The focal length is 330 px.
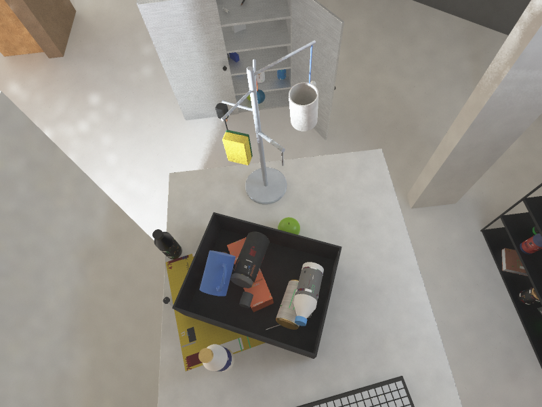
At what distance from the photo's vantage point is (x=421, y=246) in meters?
2.000

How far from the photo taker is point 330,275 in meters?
1.035

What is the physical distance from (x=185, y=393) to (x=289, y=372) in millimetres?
290

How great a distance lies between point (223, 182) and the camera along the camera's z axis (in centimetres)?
121.6

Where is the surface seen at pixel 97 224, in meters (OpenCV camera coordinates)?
(-0.657, 0.081, 1.258)

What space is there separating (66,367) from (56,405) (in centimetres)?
9.8

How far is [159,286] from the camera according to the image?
1827 mm

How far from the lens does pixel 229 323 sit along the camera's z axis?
3.233ft

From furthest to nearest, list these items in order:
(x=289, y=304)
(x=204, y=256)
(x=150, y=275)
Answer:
(x=150, y=275)
(x=204, y=256)
(x=289, y=304)

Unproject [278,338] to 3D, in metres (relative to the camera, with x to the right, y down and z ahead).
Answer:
(0.021, 0.389, 0.959)

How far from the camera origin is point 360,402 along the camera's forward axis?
86.5cm

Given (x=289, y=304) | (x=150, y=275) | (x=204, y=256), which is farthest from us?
(x=150, y=275)

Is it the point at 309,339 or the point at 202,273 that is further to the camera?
the point at 202,273

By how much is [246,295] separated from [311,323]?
216 millimetres

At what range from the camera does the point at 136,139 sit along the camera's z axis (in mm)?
2503

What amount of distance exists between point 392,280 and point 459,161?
3.150 ft

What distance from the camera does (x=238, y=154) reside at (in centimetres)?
81.5

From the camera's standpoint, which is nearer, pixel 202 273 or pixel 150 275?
pixel 202 273

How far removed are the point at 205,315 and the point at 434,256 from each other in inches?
59.64

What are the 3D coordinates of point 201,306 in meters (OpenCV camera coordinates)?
(-0.211, 0.314, 1.012)

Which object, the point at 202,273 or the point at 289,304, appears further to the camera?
the point at 202,273

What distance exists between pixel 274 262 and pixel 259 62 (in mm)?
1673

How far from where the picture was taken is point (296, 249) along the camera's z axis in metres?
1.079
